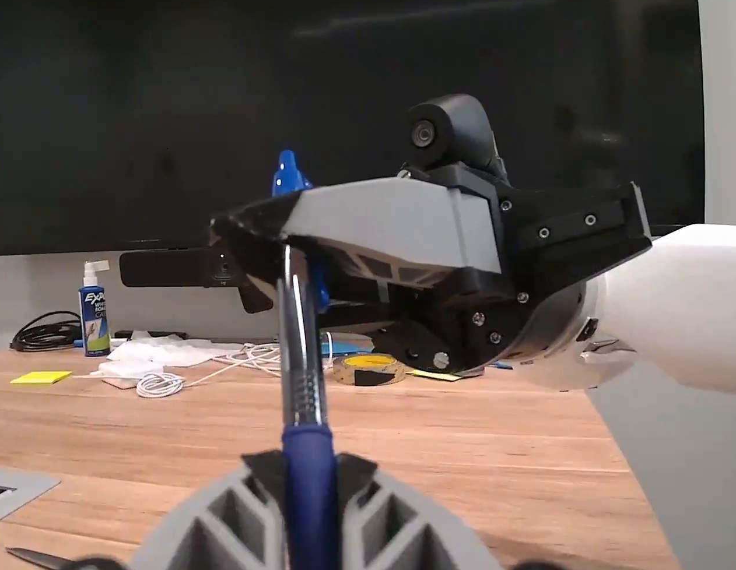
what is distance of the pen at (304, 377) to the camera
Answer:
about 0.121 metres
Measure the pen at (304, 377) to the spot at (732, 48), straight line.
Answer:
about 1.205 metres
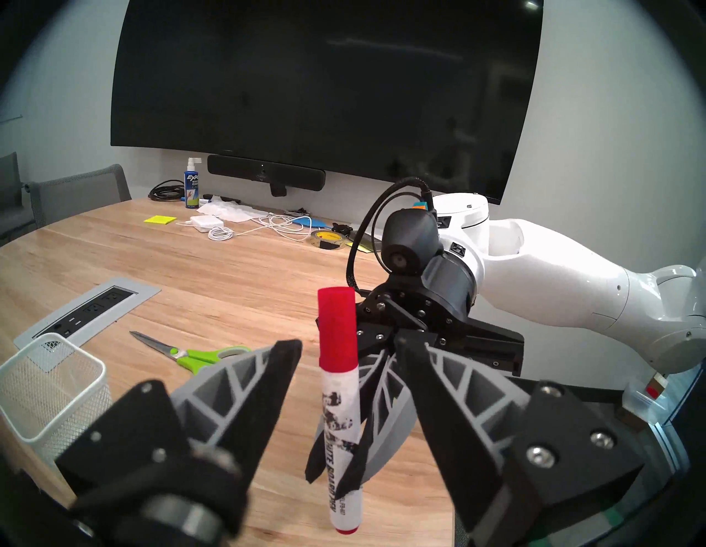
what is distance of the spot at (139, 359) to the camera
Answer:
about 0.312 metres
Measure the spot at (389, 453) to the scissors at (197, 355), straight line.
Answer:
about 0.299 metres
